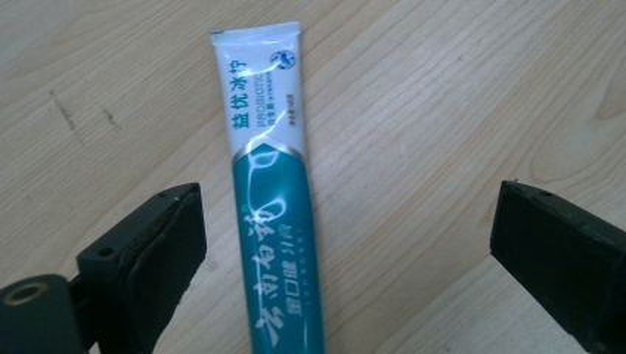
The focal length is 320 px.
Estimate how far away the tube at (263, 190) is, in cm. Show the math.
True span: about 3.2 cm
Edge pixels: (235, 193), (308, 187)
Apparent span = sqrt((308 - 235)^2 + (193 - 187)^2) = 73 px
Distance from the camera = focal length * true span / apparent span = 320 * 3.2 / 73 = 14.0 cm
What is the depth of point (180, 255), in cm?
7.9
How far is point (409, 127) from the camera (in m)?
0.16
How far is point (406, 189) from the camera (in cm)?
15.2
